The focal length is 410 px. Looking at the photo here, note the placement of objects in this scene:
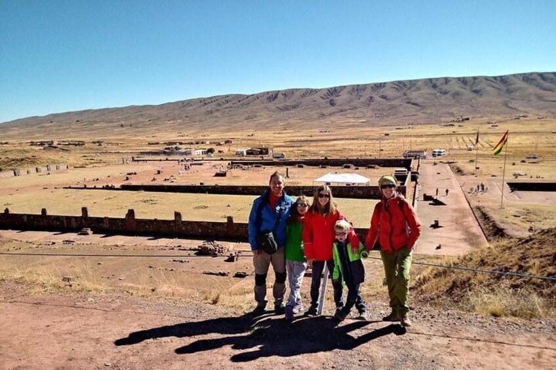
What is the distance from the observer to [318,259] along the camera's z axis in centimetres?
559

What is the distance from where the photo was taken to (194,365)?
4.56m

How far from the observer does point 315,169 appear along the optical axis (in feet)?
153

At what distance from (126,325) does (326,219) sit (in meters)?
3.09

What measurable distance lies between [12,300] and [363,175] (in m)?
35.8

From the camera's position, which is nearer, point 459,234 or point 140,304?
point 140,304

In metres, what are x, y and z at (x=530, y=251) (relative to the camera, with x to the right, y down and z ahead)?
(5.33, 1.40, 8.71)

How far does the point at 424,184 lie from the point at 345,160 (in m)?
15.7

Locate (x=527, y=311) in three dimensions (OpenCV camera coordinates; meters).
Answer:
(3.40, 1.72, 5.63)

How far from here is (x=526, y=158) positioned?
5028 cm

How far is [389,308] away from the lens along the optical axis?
246 inches

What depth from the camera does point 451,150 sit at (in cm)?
6681

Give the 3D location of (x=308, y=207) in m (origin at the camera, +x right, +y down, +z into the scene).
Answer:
(0.42, 0.31, 5.71)

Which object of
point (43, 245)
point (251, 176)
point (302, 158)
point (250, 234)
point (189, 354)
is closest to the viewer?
point (189, 354)

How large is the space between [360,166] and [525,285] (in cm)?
4230

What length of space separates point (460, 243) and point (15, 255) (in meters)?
17.8

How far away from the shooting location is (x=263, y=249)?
565cm

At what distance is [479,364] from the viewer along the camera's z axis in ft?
14.3

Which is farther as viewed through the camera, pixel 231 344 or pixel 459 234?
pixel 459 234

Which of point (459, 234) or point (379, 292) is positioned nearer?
point (379, 292)

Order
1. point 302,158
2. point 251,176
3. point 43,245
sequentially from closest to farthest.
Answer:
point 43,245
point 251,176
point 302,158

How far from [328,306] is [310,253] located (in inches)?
73.0

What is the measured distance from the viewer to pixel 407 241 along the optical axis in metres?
5.14
